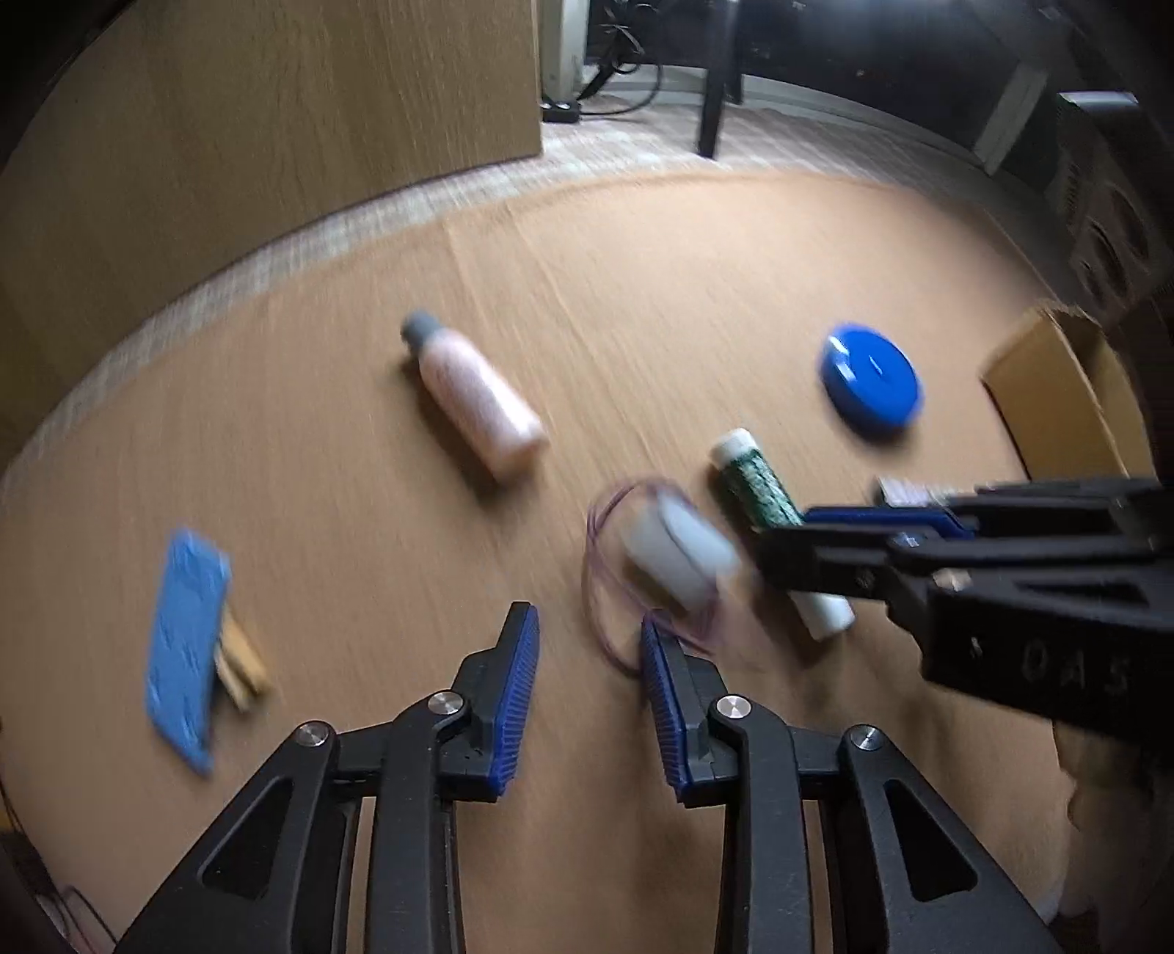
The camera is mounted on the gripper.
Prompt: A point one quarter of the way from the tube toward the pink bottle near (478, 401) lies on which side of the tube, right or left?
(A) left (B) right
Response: (A)

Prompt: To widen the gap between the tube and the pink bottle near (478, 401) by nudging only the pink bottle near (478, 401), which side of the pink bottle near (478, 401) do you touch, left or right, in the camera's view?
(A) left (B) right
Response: (B)

